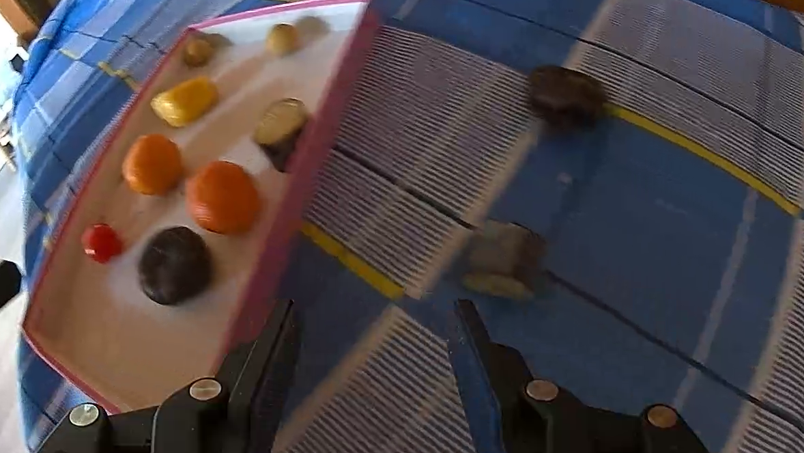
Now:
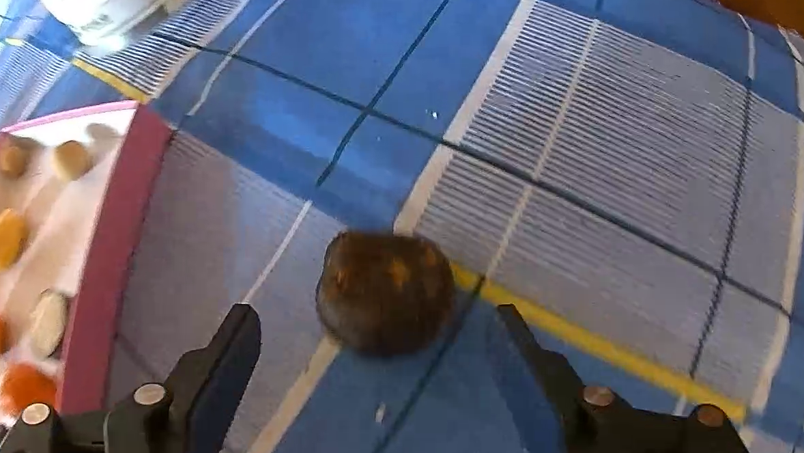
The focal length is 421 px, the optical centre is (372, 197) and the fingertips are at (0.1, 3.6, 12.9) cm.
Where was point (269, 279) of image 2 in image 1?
[478, 105]
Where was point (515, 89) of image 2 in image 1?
[621, 21]
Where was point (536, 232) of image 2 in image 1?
[648, 88]
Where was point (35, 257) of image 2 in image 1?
[228, 111]
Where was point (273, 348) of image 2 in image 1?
[485, 147]
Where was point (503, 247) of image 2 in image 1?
[629, 94]
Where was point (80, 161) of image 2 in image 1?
[289, 43]
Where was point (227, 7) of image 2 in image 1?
out of view
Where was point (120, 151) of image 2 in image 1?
[357, 24]
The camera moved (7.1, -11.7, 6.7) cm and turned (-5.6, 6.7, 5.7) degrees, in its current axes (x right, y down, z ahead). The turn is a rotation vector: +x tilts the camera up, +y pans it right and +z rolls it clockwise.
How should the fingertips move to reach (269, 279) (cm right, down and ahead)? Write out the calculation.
In image 1: (478, 105)
Lens distortion: small
Without the rotation = (478, 105) rotated by (5.6, -6.7, -5.7) degrees = (417, 55)
Disparity in y = 55 − 279 = -224 px
Pixels from centre = 55 − 197 = -142 px
Depth = (focal length × move down − pixels from centre × move ahead) ÷ disparity = (421 × (-11.7) − (-142) × 6.7) ÷ (-224) = (-4925.7 − (-951.4)) ÷ (-224) = -3974.3 ÷ (-224) = 17.7 cm
Right of the camera ≈ -4.5 cm
Down from the camera ≈ 3.6 cm
From the fingertips = (right, down, depth) − fingertips = (-4.5, 3.6, 17.7) − (0.1, 3.6, 12.9) = (-4.6, 0.0, 4.8) cm
Would the fingertips close on that exact spot? no
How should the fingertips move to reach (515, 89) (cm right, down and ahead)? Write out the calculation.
In image 1: (621, 21)
Lens distortion: too large to triangulate
Depth ≈ 18.2 cm
Right of the camera ≈ 6.6 cm
Down from the camera ≈ -5.0 cm
From the fingertips = (right, down, depth) − fingertips = (6.6, -5.0, 18.2) − (0.1, 3.6, 12.9) = (6.5, -8.6, 5.3) cm
Would the fingertips close on that exact spot? no
